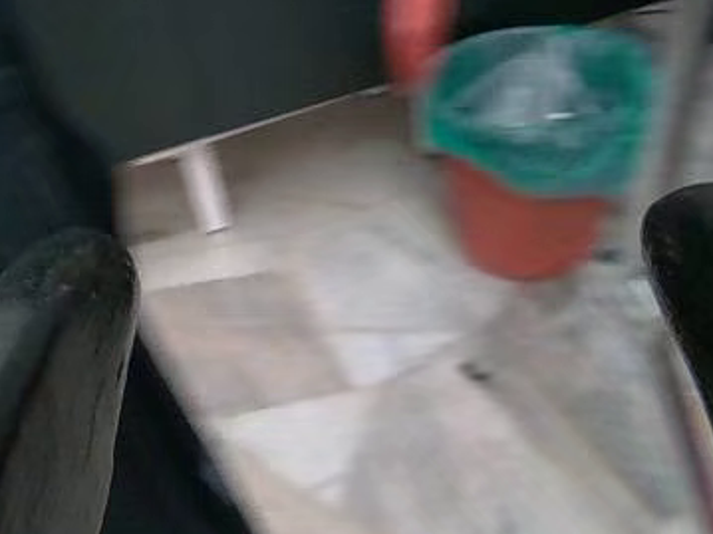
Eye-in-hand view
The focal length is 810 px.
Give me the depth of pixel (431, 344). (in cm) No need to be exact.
100 cm

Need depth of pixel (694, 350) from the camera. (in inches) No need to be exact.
4 in

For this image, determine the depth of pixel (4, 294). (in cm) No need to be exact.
8 cm

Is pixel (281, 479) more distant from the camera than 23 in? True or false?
true

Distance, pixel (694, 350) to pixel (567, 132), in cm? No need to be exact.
83 cm

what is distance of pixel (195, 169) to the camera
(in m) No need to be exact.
1.14 m

